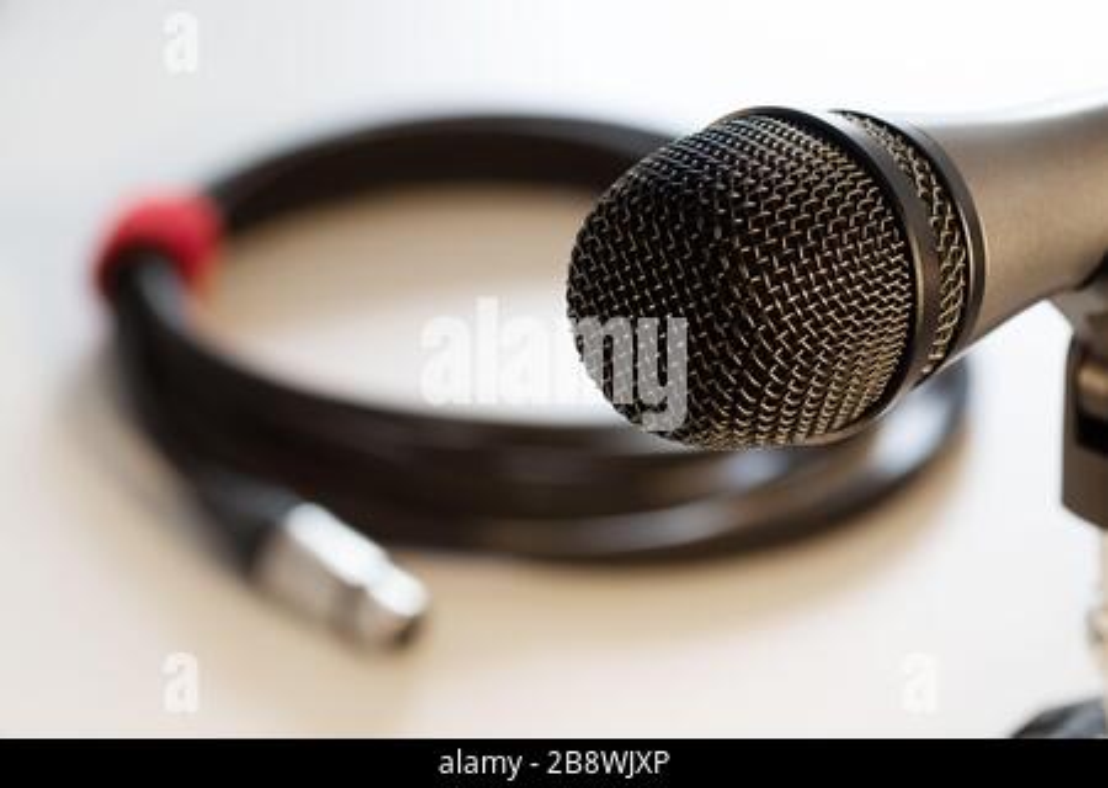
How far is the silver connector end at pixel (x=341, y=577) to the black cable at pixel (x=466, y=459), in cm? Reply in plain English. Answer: The actual distance between the silver connector end at pixel (x=341, y=577) and the black cable at pixel (x=466, y=459) is close to 5.0 centimetres.
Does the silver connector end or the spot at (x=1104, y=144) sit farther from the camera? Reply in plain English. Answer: Comparing the silver connector end with the spot at (x=1104, y=144), the object at greater depth is the silver connector end.
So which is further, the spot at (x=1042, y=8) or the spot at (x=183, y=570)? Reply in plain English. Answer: Of the two, the spot at (x=1042, y=8) and the spot at (x=183, y=570), the farther is the spot at (x=1042, y=8).
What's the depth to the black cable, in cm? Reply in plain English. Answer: The distance between the camera and the black cable comes out to 64.7 centimetres.
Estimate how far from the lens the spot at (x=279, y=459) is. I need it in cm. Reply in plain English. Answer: The camera is separated from the spot at (x=279, y=459) by 66.1 centimetres.
